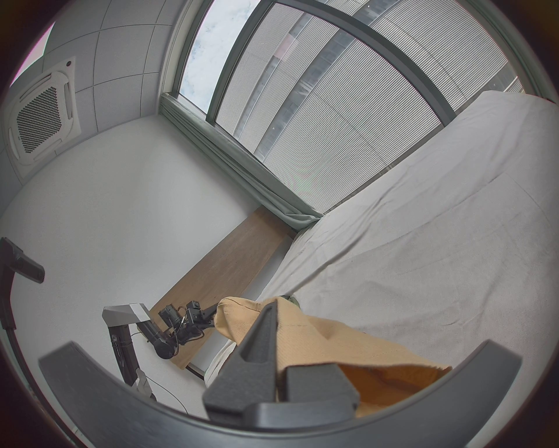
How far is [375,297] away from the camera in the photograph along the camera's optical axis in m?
0.33

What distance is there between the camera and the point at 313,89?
88.0cm

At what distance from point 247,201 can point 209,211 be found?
0.40m

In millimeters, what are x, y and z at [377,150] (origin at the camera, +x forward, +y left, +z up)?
(912, -719, 532)

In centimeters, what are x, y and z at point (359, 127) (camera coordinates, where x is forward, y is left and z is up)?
(88.9, -57.7, 69.3)

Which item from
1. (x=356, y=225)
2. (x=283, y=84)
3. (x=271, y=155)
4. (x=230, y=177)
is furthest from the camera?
(x=230, y=177)

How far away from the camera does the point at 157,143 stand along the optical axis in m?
1.31

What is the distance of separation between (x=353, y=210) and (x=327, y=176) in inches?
17.68

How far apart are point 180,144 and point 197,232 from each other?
1.17 metres

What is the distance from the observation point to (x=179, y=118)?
4.472 ft

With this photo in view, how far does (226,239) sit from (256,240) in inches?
10.23

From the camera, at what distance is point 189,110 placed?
1.31m

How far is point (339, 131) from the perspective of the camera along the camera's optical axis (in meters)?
0.97

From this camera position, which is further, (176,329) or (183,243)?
(183,243)

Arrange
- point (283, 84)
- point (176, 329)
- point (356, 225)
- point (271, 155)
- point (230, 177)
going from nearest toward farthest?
1. point (176, 329)
2. point (356, 225)
3. point (283, 84)
4. point (271, 155)
5. point (230, 177)

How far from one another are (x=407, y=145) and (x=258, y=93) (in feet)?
4.17

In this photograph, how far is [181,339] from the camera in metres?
0.34

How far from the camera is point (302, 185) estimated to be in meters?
1.35

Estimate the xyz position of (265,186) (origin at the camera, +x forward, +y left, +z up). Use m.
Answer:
(1.393, 0.124, 0.350)

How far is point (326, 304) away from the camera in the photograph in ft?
1.53

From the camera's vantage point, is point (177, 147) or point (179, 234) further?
point (177, 147)

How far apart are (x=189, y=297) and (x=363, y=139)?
1624 mm

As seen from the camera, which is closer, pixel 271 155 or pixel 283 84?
pixel 283 84
